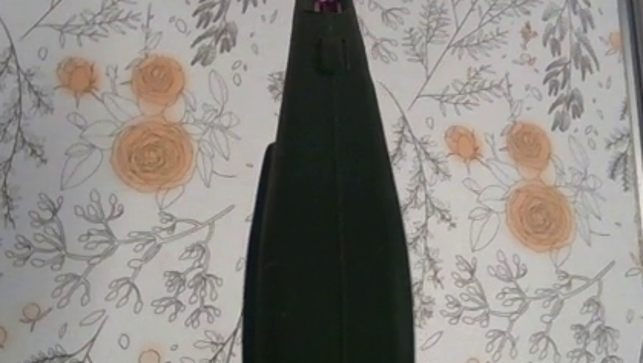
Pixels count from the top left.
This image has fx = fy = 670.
- Depth reading at the surface at (540, 179)?
a: 125 millimetres
b: 364 millimetres
c: 213 millimetres
- b
- Estimate the camera's range to the surface at (571, 212).
a: 172 millimetres
b: 362 millimetres
- b
- Who's closer to the camera, the surface at (444, 42) or the surface at (200, 320)?
a: the surface at (200, 320)
b: the surface at (444, 42)
- a
- Guess how far the surface at (427, 169) is from the lens.
a: 351 millimetres
b: 43 millimetres
c: 175 millimetres
d: 87 millimetres
- a
- Find the depth of the surface at (591, 247).
a: 753 millimetres
b: 357 millimetres
- b
- How far off is the surface at (536, 274) from whoever took this picture?
a: 345 millimetres
b: 589 millimetres
- a
